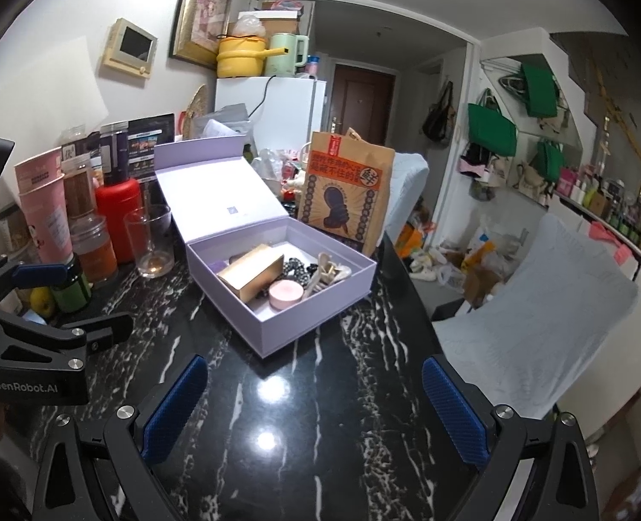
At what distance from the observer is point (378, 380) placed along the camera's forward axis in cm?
28.4

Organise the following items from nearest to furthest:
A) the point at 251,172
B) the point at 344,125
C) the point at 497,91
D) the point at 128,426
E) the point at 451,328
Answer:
the point at 128,426 → the point at 251,172 → the point at 451,328 → the point at 497,91 → the point at 344,125

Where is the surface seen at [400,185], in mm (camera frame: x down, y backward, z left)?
(-216, -703, -227)

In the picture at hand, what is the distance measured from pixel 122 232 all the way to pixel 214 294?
0.237 metres

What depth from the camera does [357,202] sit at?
45.9cm

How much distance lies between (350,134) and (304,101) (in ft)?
2.499

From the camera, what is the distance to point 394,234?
31.20 inches

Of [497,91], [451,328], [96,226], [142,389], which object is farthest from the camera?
[497,91]

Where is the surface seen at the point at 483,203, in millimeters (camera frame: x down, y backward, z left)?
(-506, -1895, -1387)

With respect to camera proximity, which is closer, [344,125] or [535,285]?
[535,285]

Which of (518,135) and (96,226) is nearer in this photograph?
(96,226)

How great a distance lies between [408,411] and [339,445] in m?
0.091

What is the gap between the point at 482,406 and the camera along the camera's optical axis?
0.067 m

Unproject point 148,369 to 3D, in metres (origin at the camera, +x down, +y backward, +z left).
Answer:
(0.126, -0.243, 0.205)

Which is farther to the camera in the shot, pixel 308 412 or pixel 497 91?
pixel 497 91

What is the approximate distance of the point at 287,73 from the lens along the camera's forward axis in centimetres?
98.5

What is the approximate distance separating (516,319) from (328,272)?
65.2 centimetres

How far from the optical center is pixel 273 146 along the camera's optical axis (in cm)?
111.6

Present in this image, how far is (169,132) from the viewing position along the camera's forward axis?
45.4 cm

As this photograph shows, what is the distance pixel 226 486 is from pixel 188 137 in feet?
2.911

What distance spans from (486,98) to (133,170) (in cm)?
223.0

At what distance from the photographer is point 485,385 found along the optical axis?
1.856 ft

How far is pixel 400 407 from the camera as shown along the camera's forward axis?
0.252m
